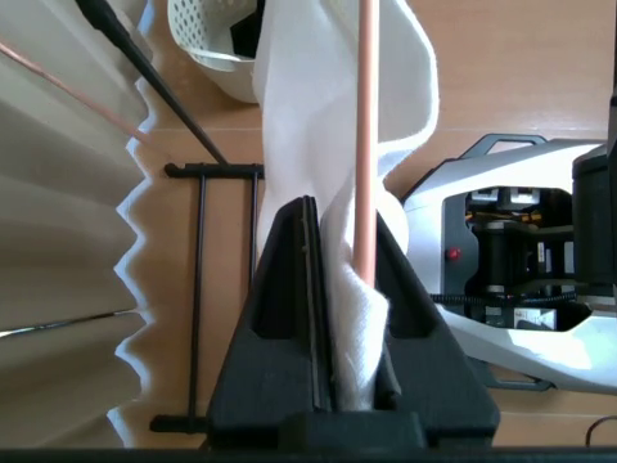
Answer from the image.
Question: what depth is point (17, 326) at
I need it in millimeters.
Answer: It's 734 millimeters away.

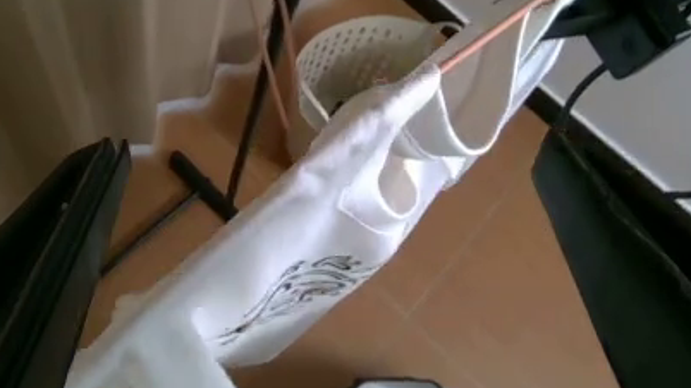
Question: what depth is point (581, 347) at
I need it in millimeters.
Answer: It's 1533 millimeters away.

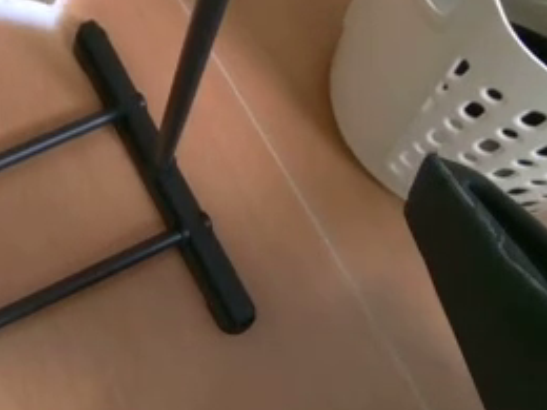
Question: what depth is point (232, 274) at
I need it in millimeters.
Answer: It's 767 millimeters away.

